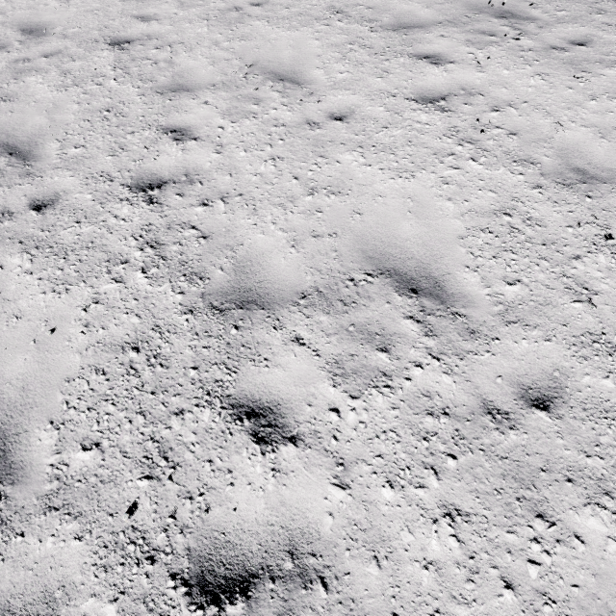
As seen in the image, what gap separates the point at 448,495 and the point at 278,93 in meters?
5.49

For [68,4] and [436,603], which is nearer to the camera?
[436,603]

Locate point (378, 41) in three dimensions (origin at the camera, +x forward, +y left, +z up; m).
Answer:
(5.24, -1.20, 4.53)

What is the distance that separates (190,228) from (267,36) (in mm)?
4515

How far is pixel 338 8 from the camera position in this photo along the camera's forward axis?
5.93 m

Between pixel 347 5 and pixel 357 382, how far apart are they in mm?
7307

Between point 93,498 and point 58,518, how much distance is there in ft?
0.88

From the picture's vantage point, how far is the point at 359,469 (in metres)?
2.38

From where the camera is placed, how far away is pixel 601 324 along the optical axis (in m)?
2.83

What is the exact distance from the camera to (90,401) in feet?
8.92

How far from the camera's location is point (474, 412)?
2521 mm

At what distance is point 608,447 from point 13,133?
8.03 metres

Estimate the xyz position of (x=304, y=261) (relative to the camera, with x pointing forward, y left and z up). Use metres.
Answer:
(3.29, 0.04, 0.50)

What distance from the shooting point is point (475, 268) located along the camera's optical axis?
3154 mm

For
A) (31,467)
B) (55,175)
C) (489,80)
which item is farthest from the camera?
(489,80)

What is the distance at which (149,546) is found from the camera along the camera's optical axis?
222 centimetres

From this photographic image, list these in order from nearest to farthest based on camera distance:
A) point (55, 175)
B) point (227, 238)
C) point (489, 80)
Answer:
1. point (227, 238)
2. point (55, 175)
3. point (489, 80)

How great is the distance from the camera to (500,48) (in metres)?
4.91

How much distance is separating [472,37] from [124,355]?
7.03 m

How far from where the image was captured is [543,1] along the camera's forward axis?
18.2ft

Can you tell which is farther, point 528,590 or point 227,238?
point 227,238

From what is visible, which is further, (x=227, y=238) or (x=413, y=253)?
(x=227, y=238)

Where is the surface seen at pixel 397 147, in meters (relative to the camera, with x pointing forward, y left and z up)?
(4.02, -1.16, 2.09)
